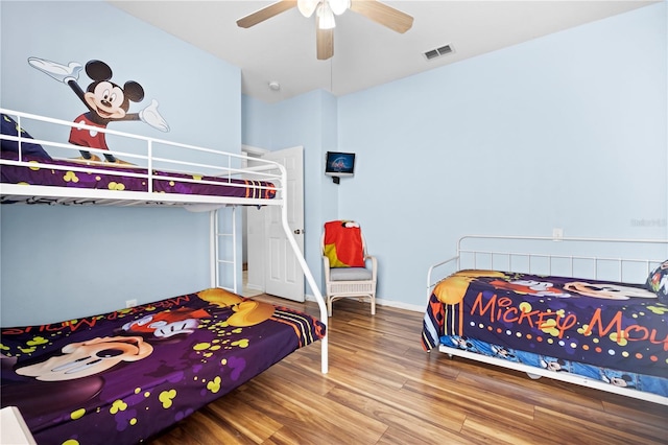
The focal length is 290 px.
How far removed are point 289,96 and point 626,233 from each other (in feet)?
12.2

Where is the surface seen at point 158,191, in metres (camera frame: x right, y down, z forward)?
(-0.99, -0.17, 1.65)

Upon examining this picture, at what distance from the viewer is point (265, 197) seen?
2137 millimetres

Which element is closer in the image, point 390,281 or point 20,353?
point 20,353

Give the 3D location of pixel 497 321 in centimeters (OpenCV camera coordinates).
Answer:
(108, 65, 194)

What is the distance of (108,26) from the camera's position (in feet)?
7.35

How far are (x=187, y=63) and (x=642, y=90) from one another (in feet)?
12.5

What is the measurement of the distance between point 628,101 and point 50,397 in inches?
154

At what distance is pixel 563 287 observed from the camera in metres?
2.09

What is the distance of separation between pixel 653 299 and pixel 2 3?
433 centimetres

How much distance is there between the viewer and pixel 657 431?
1455 mm

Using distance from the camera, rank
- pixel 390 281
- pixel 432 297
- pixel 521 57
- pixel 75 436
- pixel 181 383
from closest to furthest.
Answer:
pixel 75 436
pixel 181 383
pixel 432 297
pixel 521 57
pixel 390 281

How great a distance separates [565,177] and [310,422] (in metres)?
2.78

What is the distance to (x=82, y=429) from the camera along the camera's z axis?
100cm

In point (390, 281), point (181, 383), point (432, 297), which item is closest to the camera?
point (181, 383)

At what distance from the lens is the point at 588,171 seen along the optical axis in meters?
2.48

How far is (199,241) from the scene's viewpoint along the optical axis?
2846 mm

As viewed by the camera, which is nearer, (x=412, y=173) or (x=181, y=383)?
(x=181, y=383)

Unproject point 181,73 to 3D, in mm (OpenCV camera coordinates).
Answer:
(-1402, -1364, 2701)

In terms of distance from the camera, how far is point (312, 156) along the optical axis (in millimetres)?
3744

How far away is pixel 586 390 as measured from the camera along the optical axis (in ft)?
5.95

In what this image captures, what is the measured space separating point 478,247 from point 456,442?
6.47 feet

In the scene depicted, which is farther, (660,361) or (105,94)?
(105,94)
